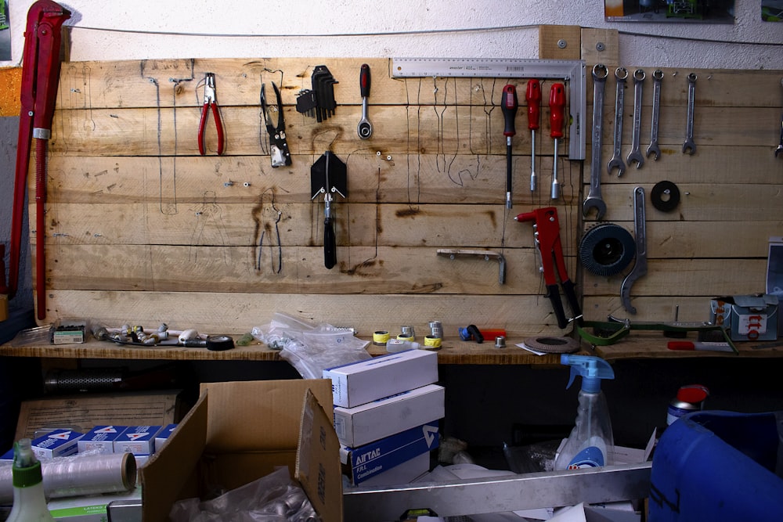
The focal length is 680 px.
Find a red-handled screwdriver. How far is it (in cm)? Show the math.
Position in the image: (508, 130)
Edges: (508, 207), (510, 84)
Size in the image = √((510 − 508)² + (207 − 84)²) = 123 px
Physical size ≈ 32.2 cm
Distance = focal length × physical size / size in the image = 680 × 32.2 / 123 = 178.0 cm
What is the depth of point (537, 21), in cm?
185.4
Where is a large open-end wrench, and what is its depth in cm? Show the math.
Position in the image: (596, 143)
Edges: (596, 218), (599, 63)
Size in the image = √((599 − 596)² + (218 − 63)²) = 155 px
Physical size ≈ 41.5 cm
Distance = focal length × physical size / size in the image = 680 × 41.5 / 155 = 182.1 cm
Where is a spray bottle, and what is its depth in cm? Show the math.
Position in the image: (588, 416)
Edges: (586, 466), (590, 356)
Size in the image = √((590 − 586)² + (466 − 356)²) = 110 px
Physical size ≈ 22.3 cm
Distance = focal length × physical size / size in the image = 680 × 22.3 / 110 = 137.9 cm
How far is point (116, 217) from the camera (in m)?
1.883
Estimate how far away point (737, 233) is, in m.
1.843
